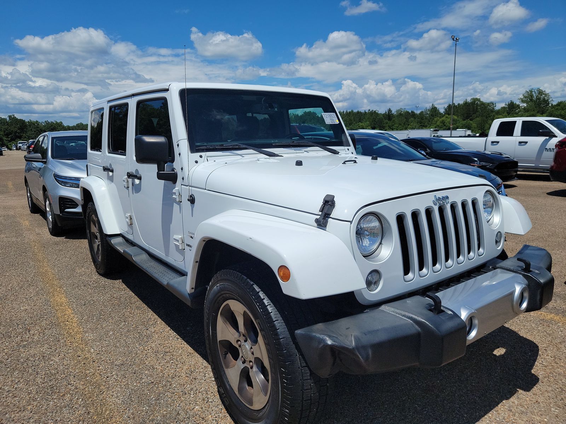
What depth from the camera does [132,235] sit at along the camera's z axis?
4199 millimetres

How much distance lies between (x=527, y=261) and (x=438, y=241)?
621 millimetres

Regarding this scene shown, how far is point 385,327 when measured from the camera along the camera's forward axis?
1.98m

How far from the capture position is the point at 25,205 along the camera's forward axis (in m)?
10.8

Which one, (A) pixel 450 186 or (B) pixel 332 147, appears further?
(B) pixel 332 147

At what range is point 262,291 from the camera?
2.22 m

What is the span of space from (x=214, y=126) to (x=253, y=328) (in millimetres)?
1606

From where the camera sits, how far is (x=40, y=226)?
8.22 m

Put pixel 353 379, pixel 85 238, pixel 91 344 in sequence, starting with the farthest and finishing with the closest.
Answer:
pixel 85 238 → pixel 91 344 → pixel 353 379

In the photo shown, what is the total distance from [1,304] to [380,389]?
3762 millimetres

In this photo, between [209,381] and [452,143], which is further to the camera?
[452,143]

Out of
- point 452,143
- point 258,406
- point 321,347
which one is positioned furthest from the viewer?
point 452,143

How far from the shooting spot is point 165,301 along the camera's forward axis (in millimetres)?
4414

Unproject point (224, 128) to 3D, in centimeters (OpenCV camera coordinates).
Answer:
(-44, -63, 335)

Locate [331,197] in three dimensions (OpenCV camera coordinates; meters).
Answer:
(0.24, -0.07, 2.23)

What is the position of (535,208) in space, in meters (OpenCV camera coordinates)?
(4.96, -0.06, 8.71)

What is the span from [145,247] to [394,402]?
242 cm

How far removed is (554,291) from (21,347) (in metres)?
4.79

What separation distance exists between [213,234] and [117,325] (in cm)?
197

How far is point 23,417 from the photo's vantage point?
2631 mm

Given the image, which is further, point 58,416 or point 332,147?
point 332,147

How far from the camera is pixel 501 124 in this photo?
547 inches

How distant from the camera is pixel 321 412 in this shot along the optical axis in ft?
7.22
